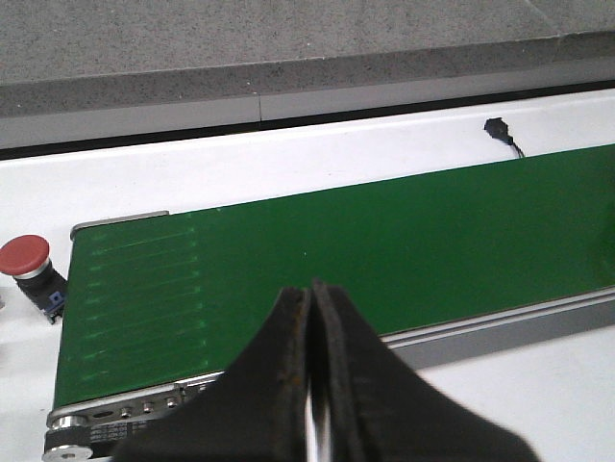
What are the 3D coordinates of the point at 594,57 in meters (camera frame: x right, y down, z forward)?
(0.368, -0.196, 0.611)

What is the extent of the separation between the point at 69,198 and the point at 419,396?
51.7 centimetres

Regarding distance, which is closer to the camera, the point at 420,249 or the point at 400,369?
the point at 400,369

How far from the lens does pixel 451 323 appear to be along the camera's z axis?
0.341m

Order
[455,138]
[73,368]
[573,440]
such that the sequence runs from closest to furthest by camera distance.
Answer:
[73,368]
[573,440]
[455,138]

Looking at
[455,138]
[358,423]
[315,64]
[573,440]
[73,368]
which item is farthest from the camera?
[455,138]

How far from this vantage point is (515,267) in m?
0.370

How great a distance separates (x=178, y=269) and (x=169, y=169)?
0.680 feet

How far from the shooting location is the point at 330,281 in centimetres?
36.2

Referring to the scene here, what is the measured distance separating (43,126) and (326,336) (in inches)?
21.53

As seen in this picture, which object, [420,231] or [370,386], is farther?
[420,231]

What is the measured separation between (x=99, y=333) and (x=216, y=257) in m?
0.098

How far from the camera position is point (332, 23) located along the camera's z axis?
59.0 cm

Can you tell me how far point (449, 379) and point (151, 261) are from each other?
0.254 m

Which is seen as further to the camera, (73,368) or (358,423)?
(73,368)

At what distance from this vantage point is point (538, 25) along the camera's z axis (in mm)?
591

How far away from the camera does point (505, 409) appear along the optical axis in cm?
36.3

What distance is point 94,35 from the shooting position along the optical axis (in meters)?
0.554

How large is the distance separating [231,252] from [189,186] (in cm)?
17.3

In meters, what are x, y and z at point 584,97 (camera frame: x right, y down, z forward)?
(0.380, -0.154, 0.653)

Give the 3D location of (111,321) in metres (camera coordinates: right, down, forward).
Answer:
(-0.139, 0.079, 0.335)

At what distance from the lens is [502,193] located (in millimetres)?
424

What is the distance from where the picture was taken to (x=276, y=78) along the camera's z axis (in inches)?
21.38
